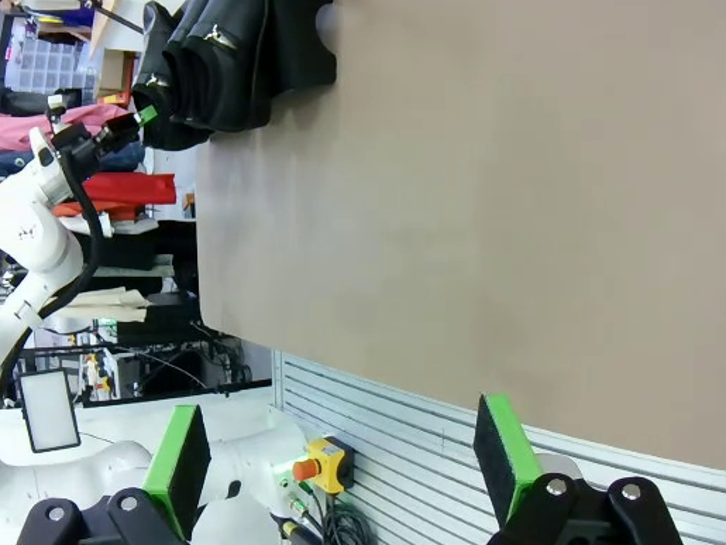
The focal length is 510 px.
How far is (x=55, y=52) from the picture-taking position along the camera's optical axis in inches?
181.79

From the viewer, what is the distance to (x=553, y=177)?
405mm

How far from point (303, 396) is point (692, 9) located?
934 millimetres

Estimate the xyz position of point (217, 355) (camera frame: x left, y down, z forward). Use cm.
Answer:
(100.9, 58.0, 343.7)

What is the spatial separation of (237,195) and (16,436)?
82.7cm

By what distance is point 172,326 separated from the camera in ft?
9.341

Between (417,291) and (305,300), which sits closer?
(417,291)

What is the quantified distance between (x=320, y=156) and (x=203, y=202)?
1.498 ft

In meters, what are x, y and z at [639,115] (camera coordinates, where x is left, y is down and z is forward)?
(-0.211, -0.117, 0.335)

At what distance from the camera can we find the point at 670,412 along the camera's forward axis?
326mm

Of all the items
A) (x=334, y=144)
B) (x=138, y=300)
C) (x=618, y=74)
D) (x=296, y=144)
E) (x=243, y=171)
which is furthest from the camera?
(x=138, y=300)

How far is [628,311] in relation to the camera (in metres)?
0.356

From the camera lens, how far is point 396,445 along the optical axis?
2.587 ft

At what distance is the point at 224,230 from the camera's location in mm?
949

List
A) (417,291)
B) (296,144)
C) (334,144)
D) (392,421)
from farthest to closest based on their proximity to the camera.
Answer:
1. (392,421)
2. (296,144)
3. (334,144)
4. (417,291)

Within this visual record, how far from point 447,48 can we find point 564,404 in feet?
1.180

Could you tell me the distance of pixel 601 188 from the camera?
370 millimetres

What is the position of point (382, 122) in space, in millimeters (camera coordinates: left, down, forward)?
(-24, -173, 573)

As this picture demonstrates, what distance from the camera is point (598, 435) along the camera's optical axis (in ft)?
1.238

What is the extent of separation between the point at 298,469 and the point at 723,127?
0.808 m

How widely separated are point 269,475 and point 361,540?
8.46 inches

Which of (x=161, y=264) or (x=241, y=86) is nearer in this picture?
(x=241, y=86)

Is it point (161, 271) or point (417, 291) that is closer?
point (417, 291)
